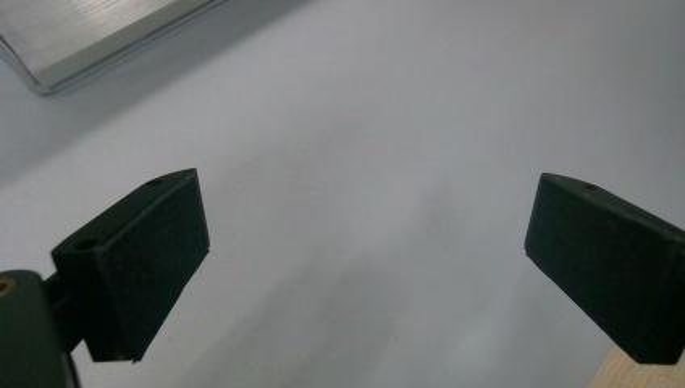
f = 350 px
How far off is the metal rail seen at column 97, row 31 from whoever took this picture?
roughly 19.1 centimeters

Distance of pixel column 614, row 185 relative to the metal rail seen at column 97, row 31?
roughly 27.3 centimeters

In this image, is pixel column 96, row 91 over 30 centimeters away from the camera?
no

